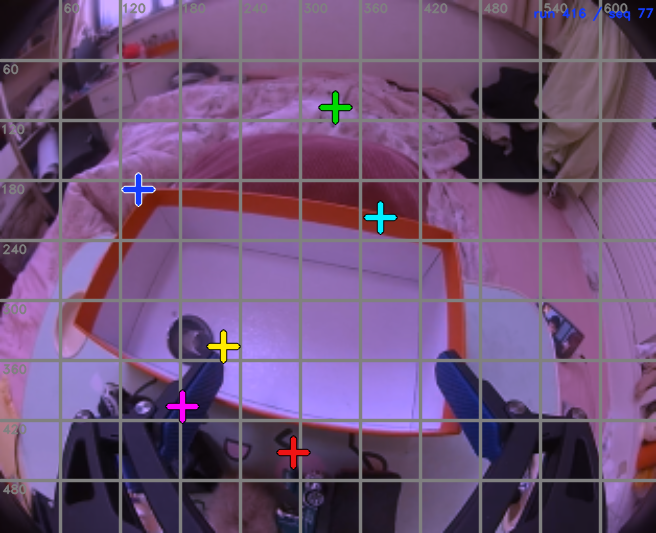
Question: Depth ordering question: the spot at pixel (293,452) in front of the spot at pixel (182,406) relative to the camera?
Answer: no

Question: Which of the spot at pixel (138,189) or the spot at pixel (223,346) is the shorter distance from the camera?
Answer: spot at pixel (223,346)

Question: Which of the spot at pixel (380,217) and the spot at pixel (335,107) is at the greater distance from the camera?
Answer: spot at pixel (335,107)

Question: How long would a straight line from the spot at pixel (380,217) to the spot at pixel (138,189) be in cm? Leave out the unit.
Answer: 50.7

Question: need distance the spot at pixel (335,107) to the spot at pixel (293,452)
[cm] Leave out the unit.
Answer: 59.5

